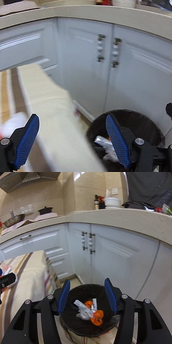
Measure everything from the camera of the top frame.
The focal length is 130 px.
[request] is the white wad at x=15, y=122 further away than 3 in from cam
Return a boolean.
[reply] True
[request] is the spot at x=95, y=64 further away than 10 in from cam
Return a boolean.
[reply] True
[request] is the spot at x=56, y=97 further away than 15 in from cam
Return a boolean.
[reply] False
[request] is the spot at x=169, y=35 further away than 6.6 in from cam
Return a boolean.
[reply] True
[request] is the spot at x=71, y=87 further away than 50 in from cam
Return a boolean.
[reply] False
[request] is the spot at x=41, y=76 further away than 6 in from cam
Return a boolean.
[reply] True
